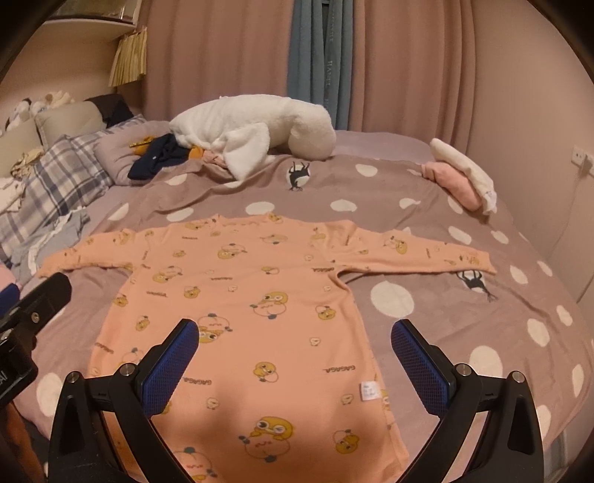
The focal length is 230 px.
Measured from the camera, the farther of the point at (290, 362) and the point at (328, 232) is the point at (328, 232).
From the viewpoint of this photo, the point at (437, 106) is 100.6 cm away.
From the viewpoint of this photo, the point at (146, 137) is 65.7 cm away.
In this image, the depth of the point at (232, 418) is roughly 16.0 cm.
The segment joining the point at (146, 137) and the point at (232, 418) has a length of 93.7 cm.
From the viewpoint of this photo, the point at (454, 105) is 96.8 cm away.
